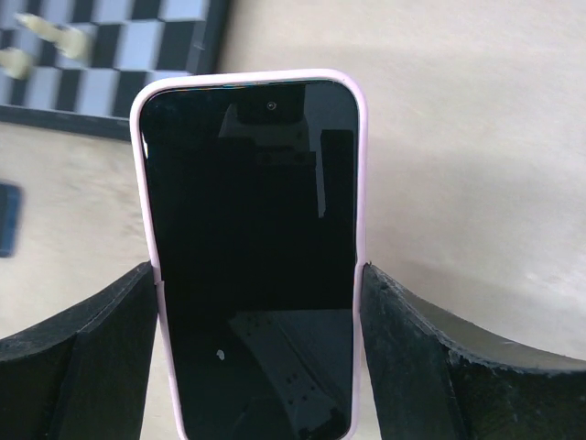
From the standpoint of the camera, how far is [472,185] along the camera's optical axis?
203 millimetres

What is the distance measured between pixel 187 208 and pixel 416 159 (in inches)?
5.26

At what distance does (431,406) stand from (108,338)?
0.250 ft

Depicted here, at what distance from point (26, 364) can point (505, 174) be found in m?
0.204

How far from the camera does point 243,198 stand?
0.428 feet

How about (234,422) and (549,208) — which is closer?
(234,422)

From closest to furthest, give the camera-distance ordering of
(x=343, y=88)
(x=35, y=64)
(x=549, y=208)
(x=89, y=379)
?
1. (x=89, y=379)
2. (x=343, y=88)
3. (x=549, y=208)
4. (x=35, y=64)

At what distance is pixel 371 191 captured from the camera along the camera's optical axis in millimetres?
223

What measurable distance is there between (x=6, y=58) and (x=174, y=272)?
0.314m

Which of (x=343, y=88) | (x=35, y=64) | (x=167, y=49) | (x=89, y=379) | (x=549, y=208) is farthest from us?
(x=35, y=64)

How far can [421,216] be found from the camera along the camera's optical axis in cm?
21.2

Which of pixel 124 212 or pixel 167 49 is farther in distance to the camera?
pixel 124 212

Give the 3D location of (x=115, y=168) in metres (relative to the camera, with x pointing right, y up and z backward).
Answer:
(-0.141, 0.041, -0.307)

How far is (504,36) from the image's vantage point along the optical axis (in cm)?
20.2

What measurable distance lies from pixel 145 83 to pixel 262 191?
0.190 m

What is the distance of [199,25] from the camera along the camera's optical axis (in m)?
0.255

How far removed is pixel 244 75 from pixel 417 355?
92 mm

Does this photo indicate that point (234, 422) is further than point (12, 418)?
Yes

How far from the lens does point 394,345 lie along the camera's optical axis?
0.110 m

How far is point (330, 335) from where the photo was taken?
0.148 m

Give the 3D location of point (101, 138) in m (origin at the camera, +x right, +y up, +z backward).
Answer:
(-0.158, 0.067, -0.316)

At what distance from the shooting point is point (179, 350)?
146mm

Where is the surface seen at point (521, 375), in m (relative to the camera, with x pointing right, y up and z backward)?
(0.032, -0.022, -0.058)
